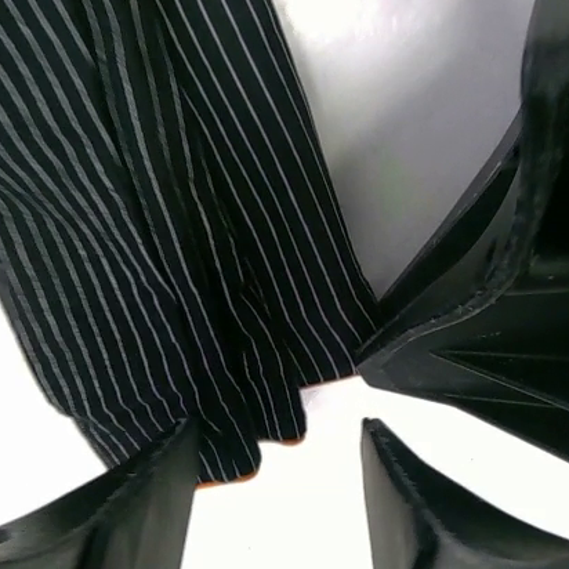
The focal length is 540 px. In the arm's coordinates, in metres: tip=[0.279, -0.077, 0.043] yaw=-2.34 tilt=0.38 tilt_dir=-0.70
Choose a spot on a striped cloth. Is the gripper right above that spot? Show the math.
Striped cloth: at (119, 152)
Going straight down, the gripper lands at: (283, 411)
Error right in the image: about -0.036 m
Error up in the image: about 0.071 m
Image right, in the arm's axes = (cos(yaw), sin(yaw)) = (cos(-2.34), sin(-2.34)) = (-0.696, -0.718)
Image up, in the arm's axes = (-sin(yaw), cos(yaw)) = (0.718, -0.696)
Move = error right * image right + error up * image up = -0.036 * (-0.696, -0.718) + 0.071 * (0.718, -0.696) = (0.076, -0.024) m
Target = tip + move = (0.279, -0.077) + (0.076, -0.024) = (0.355, -0.101) m
Distance to move = sqrt(0.076^2 + (-0.024)^2) = 0.080 m
Lined up (within 0.02 m)? 0.080 >= 0.02, so no
